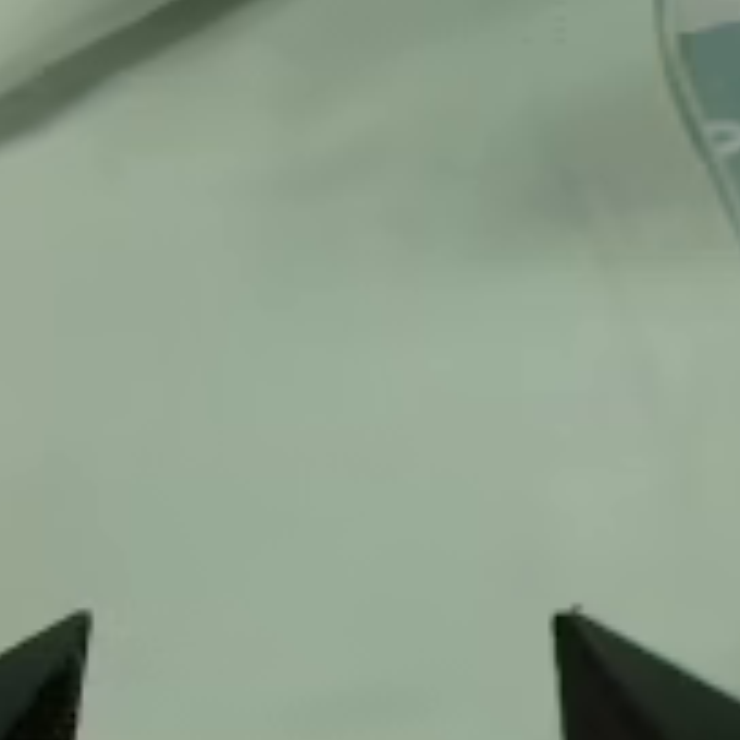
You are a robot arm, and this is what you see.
far object the point at (285, 40) vs the point at (253, 503)	point at (253, 503)
far object the point at (350, 187) vs the point at (57, 410)	point at (57, 410)
d(the point at (253, 503), the point at (46, 214)) (millimeters)	82
depth reading for the point at (525, 574) (millimeters)	256
depth reading for the point at (46, 214) (millimeters)	285
the point at (432, 650) distance from lens (millimeters)	272
the point at (525, 574)–the point at (350, 187) distance (millimeters)	86
